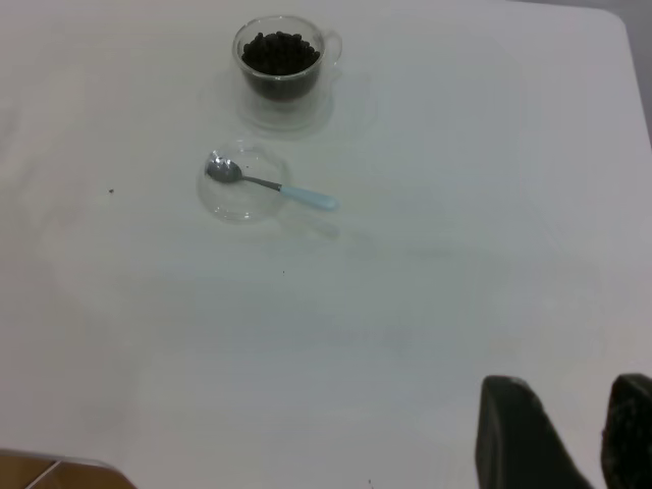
Which has the larger depth value, pixel (626, 75) or the lid seen at (242, 204)? Pixel (626, 75)
Estimate the distance between the camera and the spoon seen at (270, 185). Use cm. About 58.1 cm
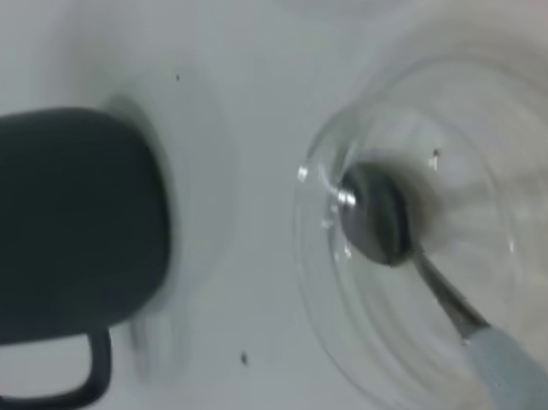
Which has the larger depth value, pixel (41, 56) or the lid seen at (496, 302)? Pixel (41, 56)
Estimate the distance between the camera and pixel (370, 79). Use cm. About 23.1 cm
